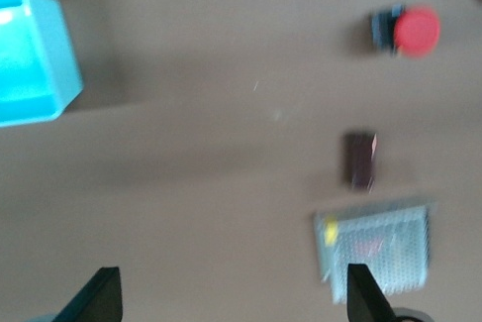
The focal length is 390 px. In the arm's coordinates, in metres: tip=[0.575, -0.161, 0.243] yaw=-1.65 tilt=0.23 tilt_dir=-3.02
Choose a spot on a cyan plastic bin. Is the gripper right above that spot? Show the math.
Cyan plastic bin: at (10, 70)
Going straight down, the gripper lands at: (238, 112)
Error right in the image ≈ -0.228 m
Error up in the image ≈ 0.050 m
Image right, in the arm's axes = (cos(yaw), sin(yaw)) = (cos(-1.65), sin(-1.65)) = (-0.079, -0.997)
Image up, in the arm's axes = (-sin(yaw), cos(yaw)) = (0.997, -0.079)
Move = error right * image right + error up * image up = -0.228 * (-0.079, -0.997) + 0.050 * (0.997, -0.079) = (0.068, 0.223) m
New position = tip + move = (0.575, -0.161) + (0.068, 0.223) = (0.643, 0.062) m
Length of the move = sqrt(0.068^2 + 0.223^2) = 0.233 m
Lined up (within 0.02 m)? 0.233 >= 0.02, so no
